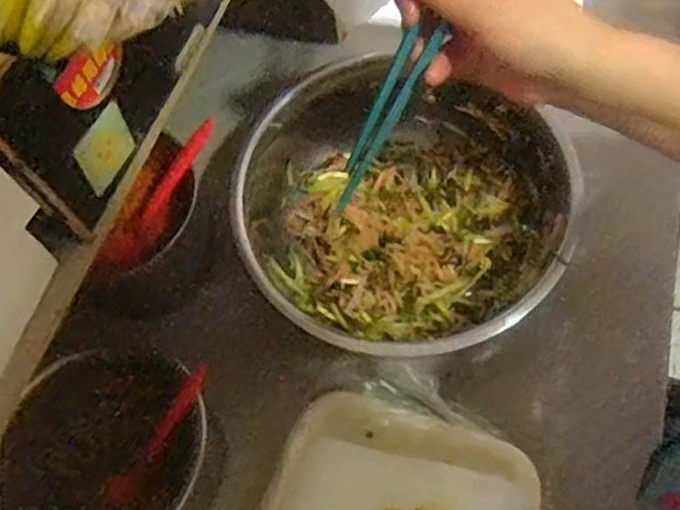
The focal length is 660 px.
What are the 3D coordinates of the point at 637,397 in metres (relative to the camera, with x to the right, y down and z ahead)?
(0.196, 0.093, 0.431)

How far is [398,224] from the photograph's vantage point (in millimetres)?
467

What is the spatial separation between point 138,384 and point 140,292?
5.9 cm

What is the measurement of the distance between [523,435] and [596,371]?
6.6 centimetres

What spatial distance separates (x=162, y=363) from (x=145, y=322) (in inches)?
1.18

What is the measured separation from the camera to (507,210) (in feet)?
1.526

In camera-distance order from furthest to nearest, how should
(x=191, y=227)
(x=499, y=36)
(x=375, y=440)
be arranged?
(x=191, y=227) → (x=375, y=440) → (x=499, y=36)

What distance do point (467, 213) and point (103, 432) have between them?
27.9cm

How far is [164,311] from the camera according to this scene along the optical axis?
466 mm

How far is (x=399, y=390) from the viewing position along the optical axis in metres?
0.432

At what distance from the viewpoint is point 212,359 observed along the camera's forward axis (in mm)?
471

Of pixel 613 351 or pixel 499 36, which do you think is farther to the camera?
pixel 613 351

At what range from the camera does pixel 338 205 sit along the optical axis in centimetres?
36.1

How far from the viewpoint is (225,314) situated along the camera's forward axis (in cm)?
47.6

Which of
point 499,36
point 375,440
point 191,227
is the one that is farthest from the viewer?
point 191,227

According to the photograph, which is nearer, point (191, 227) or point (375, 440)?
point (375, 440)

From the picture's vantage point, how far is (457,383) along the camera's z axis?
0.448 m

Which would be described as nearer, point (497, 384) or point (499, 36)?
point (499, 36)

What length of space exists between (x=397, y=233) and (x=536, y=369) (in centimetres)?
13.2

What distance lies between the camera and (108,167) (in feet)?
0.939

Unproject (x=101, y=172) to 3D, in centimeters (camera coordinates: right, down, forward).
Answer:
(-9.9, -3.5, 28.4)

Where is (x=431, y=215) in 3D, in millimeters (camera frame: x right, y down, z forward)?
(67, -29, 474)

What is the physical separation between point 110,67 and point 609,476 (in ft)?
1.207
